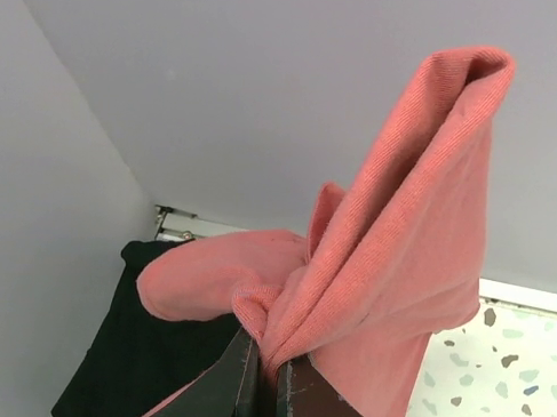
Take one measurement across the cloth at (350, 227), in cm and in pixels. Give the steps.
True size ~ 8.9 cm
Edges: (263, 364), (465, 48)
Apparent size = sqrt((465 - 263)**2 + (364 - 48)**2) = 375 px
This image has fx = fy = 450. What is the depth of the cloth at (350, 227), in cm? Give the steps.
Depth = focal length * true size / apparent size = 450 * 8.9 / 375 = 10.7 cm
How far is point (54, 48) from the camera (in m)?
0.355
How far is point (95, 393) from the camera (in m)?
0.398
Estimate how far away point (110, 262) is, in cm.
49.9
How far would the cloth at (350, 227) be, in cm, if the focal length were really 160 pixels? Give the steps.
Depth = focal length * true size / apparent size = 160 * 8.9 / 375 = 3.8 cm
